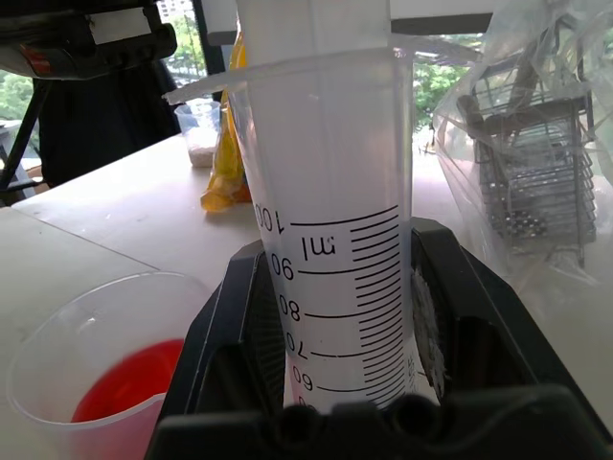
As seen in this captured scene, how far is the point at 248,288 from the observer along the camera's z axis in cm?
7.4

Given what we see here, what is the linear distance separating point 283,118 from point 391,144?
2.1 cm

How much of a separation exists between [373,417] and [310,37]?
63 millimetres

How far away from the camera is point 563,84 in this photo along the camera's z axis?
256 millimetres

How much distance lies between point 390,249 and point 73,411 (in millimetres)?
219

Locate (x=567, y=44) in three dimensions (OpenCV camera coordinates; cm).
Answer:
(16.8, -11.8, 23.6)

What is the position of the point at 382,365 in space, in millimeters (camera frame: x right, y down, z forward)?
(18, 31, 86)

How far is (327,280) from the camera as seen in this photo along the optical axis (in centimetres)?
7.6

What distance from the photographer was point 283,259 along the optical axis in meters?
0.079

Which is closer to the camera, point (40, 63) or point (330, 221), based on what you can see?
point (330, 221)

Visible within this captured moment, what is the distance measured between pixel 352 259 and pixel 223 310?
27mm

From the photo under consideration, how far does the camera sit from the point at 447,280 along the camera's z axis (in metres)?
0.066

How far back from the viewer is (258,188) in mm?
77

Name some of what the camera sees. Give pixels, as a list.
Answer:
- fat clear plastic syringe (330, 192)

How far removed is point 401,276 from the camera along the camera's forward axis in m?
0.081

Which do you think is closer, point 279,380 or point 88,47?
point 279,380

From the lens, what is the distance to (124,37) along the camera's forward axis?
0.107 metres

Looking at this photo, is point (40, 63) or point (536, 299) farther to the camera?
point (536, 299)
